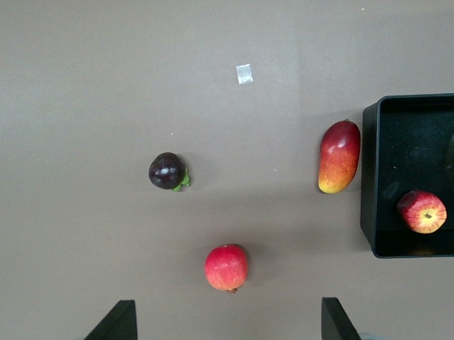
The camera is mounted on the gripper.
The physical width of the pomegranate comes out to 7.4 cm.
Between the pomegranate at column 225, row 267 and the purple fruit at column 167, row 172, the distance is 18.6 cm.
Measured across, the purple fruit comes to 6.3 cm.
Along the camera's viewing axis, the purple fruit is 51.3 cm out.
